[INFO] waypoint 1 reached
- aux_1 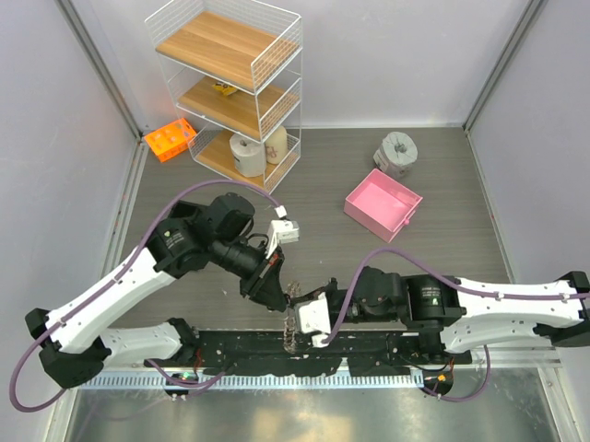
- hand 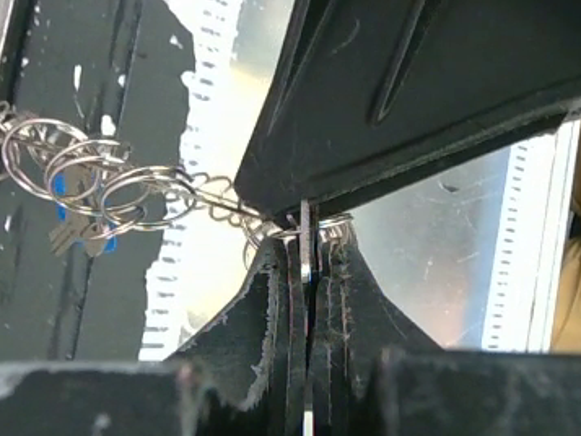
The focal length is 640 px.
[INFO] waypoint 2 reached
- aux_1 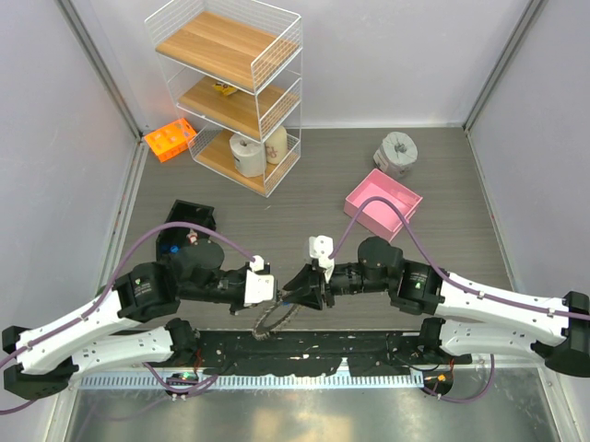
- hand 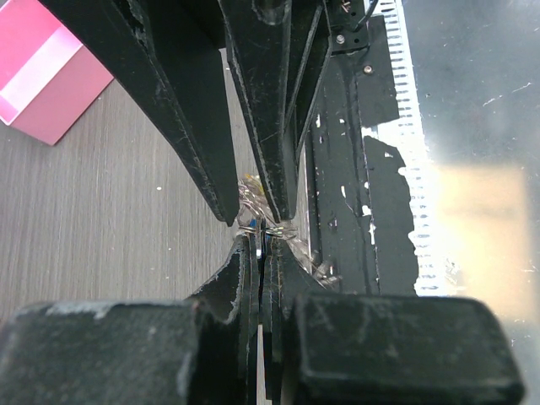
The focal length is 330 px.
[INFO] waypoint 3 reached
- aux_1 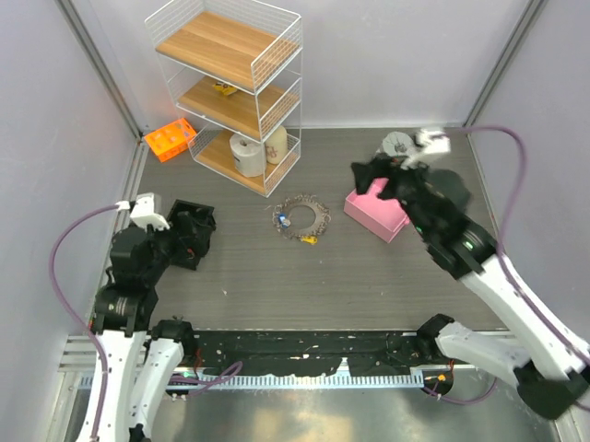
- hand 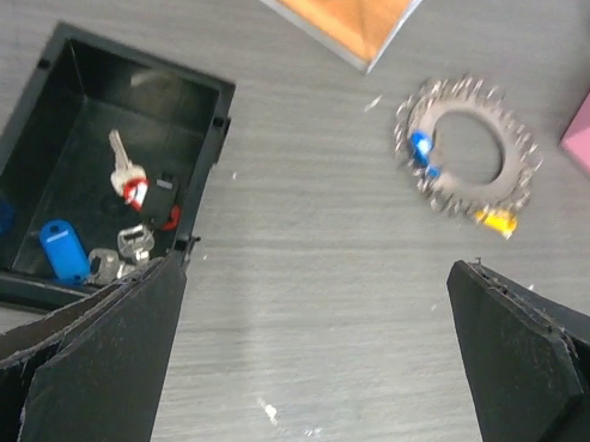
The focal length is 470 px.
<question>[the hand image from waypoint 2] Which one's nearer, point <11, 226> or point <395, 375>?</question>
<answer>Point <395, 375></answer>
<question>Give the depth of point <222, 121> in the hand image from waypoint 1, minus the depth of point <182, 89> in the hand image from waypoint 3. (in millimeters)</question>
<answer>98 mm</answer>
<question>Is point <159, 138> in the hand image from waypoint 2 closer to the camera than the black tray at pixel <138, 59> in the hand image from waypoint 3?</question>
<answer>No</answer>
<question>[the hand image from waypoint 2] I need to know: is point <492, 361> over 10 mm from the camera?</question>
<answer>Yes</answer>
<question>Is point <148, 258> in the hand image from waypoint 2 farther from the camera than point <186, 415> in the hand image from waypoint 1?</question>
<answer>Yes</answer>
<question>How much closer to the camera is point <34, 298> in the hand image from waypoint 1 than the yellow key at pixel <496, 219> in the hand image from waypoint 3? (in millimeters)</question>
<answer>76 mm</answer>
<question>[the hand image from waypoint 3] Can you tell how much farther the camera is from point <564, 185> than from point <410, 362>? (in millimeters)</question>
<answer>Roughly 103 mm</answer>
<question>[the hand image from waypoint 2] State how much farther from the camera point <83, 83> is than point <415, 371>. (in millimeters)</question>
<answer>Roughly 409 mm</answer>
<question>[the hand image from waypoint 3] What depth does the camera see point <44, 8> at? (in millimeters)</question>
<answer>Roughly 390 mm</answer>
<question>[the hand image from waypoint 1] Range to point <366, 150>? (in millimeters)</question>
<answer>Roughly 128 mm</answer>
